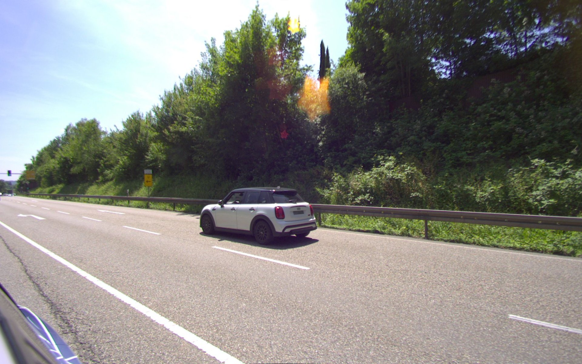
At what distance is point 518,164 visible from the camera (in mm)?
10249

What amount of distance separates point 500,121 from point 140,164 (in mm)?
30560

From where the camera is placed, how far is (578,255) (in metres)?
6.45

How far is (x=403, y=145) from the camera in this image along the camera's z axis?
14.0m

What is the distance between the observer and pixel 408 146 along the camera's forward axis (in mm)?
13010

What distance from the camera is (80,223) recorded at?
41.7 ft

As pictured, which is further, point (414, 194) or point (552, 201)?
point (414, 194)

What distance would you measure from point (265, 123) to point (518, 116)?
12526 mm

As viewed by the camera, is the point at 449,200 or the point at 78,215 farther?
the point at 78,215

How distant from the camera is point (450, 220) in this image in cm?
845

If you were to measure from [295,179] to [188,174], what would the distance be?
44.9ft

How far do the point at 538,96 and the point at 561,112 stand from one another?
145 centimetres

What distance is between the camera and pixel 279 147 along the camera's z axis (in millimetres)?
18550

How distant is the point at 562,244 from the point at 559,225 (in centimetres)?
42

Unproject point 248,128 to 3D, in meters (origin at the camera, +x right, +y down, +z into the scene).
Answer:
(-2.56, -3.40, 20.17)

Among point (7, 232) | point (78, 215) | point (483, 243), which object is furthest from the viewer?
point (78, 215)

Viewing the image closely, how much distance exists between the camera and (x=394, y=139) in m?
14.8

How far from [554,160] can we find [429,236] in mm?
4381

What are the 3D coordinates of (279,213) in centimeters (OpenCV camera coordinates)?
(-17, 74, 723)

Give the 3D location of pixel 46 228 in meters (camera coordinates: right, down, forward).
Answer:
(-8.85, 1.71, 11.17)

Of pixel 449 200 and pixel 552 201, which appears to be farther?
pixel 449 200

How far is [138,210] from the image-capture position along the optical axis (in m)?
20.1

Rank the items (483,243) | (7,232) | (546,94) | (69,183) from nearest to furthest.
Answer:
1. (483,243)
2. (7,232)
3. (546,94)
4. (69,183)
